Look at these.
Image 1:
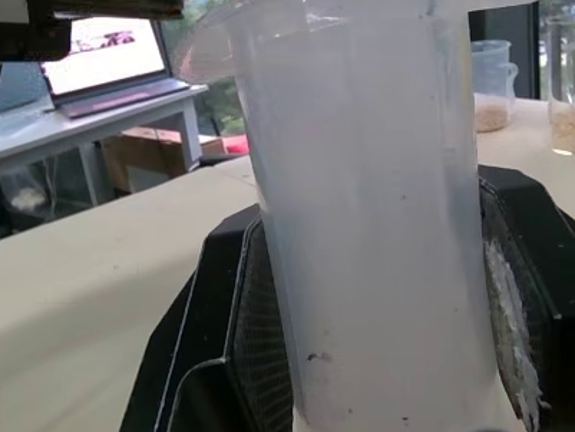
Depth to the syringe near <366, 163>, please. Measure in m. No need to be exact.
0.07
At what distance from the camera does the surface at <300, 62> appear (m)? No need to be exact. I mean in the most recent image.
0.07
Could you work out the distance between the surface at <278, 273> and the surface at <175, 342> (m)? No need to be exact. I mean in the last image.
0.02
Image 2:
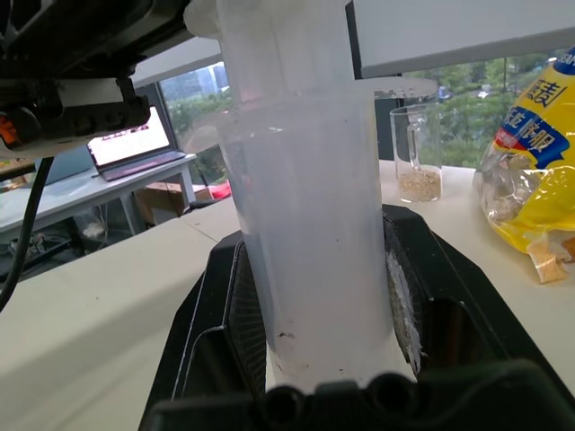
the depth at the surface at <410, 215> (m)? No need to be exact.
0.08
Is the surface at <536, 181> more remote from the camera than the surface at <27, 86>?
Yes
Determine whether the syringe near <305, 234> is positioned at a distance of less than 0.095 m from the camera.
Yes
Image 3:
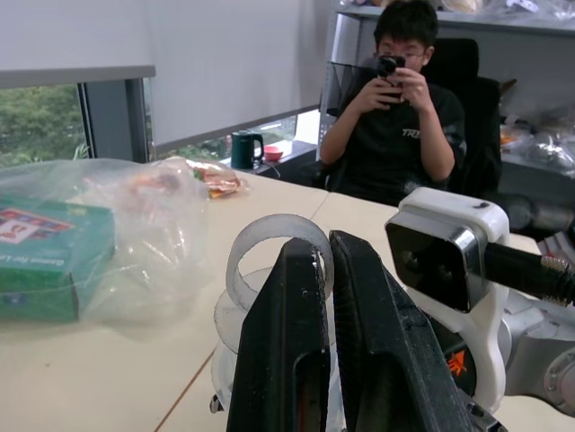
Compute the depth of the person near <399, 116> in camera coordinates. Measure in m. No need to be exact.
1.08
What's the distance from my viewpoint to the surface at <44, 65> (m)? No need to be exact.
0.69
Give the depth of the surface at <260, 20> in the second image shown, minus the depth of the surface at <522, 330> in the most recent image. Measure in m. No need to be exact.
-0.12
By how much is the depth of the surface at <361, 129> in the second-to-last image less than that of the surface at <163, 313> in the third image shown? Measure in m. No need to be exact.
0.30
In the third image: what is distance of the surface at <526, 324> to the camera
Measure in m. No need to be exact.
0.19
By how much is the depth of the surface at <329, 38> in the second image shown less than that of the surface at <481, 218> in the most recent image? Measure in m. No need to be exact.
0.07
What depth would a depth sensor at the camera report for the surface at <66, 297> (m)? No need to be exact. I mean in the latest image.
0.33
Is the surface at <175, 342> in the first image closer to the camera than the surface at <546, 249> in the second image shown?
Yes
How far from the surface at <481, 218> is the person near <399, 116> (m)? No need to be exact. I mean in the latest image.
1.03
